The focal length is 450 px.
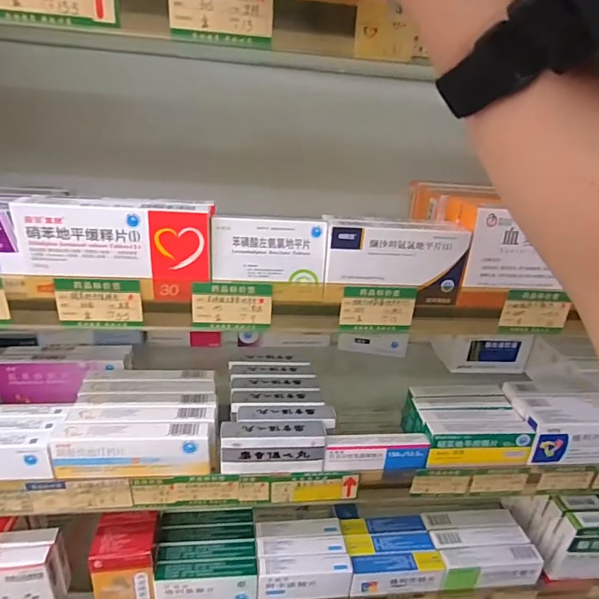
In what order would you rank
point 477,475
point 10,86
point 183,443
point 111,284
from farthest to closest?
point 10,86
point 477,475
point 183,443
point 111,284

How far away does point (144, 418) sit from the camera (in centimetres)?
41.0

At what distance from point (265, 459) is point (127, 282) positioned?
20.3cm

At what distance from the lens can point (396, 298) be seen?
358 mm

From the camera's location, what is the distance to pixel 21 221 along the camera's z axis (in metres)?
0.308

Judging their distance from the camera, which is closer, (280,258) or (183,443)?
(280,258)

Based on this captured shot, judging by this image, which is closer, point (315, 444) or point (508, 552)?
point (315, 444)

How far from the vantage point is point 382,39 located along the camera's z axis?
28.6 centimetres

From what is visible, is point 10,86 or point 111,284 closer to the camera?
point 111,284

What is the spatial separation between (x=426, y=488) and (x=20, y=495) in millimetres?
385

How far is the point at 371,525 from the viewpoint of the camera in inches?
22.08

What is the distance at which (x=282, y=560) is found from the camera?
19.72 inches

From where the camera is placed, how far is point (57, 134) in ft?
2.188

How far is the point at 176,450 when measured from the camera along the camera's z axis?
15.60 inches

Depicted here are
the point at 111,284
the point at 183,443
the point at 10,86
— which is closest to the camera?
the point at 111,284

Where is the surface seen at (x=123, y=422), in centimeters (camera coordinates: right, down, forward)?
(-15.8, 11.2, 40.3)

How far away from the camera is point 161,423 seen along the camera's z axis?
405mm

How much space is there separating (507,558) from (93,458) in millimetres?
490

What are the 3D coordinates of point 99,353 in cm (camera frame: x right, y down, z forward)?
(-23.0, 6.3, 51.7)

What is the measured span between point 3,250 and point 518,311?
0.401 meters

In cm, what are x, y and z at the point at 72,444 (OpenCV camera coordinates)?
(-19.5, 12.5, 38.4)

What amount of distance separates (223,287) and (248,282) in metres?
0.020

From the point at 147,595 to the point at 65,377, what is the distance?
25.5 centimetres
